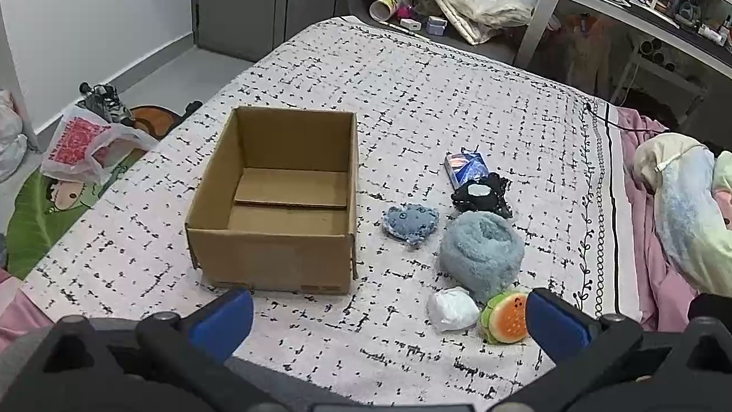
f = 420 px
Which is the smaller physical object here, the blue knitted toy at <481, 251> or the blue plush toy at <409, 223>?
the blue plush toy
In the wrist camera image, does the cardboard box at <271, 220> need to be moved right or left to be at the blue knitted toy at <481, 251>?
right
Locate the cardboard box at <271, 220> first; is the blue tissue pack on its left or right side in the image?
right
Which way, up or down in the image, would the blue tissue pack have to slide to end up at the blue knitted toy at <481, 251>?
down
